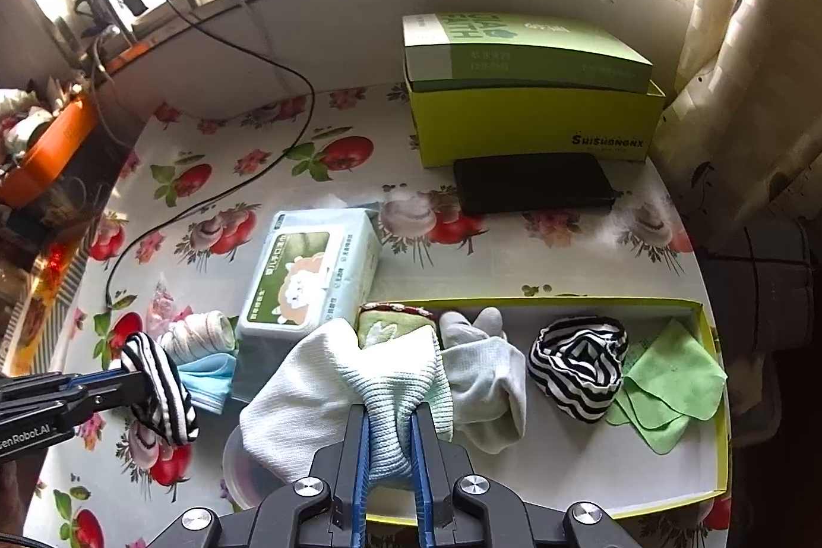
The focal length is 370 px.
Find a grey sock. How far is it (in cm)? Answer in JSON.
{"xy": [484, 386], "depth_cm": 21.1}
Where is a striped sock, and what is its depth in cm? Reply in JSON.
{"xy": [576, 367], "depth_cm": 21.8}
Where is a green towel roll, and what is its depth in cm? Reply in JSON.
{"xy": [379, 326], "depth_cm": 24.9}
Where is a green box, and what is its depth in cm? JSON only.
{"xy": [528, 94], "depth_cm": 27.6}
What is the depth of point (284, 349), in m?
0.24
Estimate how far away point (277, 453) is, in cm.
13.2
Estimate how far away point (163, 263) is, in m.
0.40
